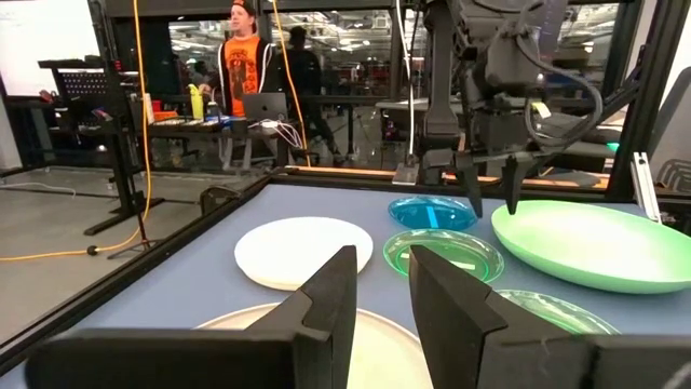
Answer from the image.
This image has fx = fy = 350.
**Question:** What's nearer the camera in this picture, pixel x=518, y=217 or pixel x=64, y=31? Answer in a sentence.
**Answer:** When pixel x=518, y=217 and pixel x=64, y=31 are compared by distance to the camera, the closer is pixel x=518, y=217.

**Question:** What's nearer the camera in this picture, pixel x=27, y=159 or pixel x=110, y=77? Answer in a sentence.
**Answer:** When pixel x=27, y=159 and pixel x=110, y=77 are compared by distance to the camera, the closer is pixel x=110, y=77.

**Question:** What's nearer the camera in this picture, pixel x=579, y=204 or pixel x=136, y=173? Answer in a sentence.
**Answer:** When pixel x=579, y=204 and pixel x=136, y=173 are compared by distance to the camera, the closer is pixel x=579, y=204.

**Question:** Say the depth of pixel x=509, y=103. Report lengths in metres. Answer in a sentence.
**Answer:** Seen from the camera, pixel x=509, y=103 lies at a depth of 0.42 metres.

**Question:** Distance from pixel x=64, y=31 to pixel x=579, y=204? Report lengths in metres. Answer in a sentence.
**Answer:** Taking depth into account, pixel x=579, y=204 and pixel x=64, y=31 are 3.35 metres apart.

